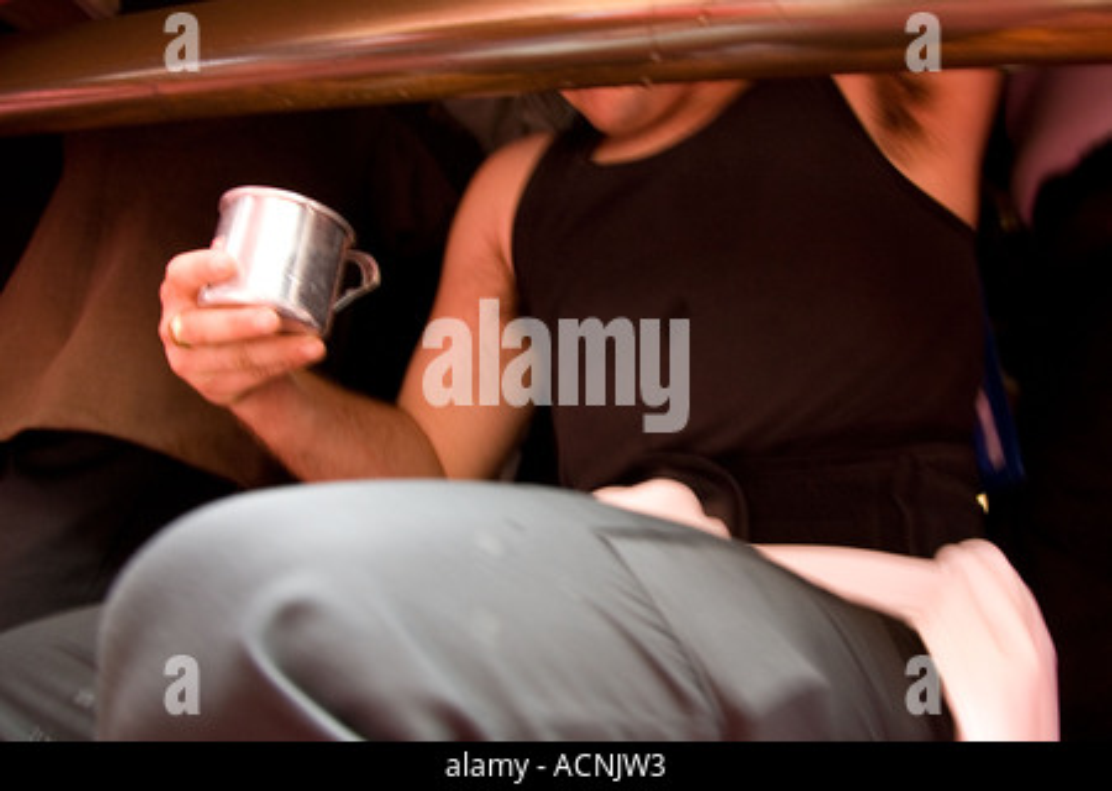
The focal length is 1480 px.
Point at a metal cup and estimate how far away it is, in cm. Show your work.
Location: (290, 258)
Opposite edges: (221, 216), (357, 297)
Size in the image = sqrt((357 - 221)**2 + (297 - 216)**2) = 158 px
True size ~ 11.3 cm
Depth = focal length * true size / size in the image = 1480 * 11.3 / 158 = 105.8 cm
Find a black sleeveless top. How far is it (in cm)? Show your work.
Location: (767, 322)
Opposite edges: (554, 144), (979, 515)
Size in the image = sqrt((979 - 554)**2 + (515 - 144)**2) = 564 px
True size ~ 44.1 cm
Depth = focal length * true size / size in the image = 1480 * 44.1 / 564 = 115.7 cm
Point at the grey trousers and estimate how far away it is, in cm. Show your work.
Location: (483, 624)
Opposite edges: (112, 609), (920, 653)
Size in the image = sqrt((920 - 112)**2 + (653 - 609)**2) = 809 px
True size ~ 43.9 cm
Depth = focal length * true size / size in the image = 1480 * 43.9 / 809 = 80.3 cm
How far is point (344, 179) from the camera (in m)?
1.392
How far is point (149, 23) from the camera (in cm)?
120.2
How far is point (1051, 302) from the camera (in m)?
1.245
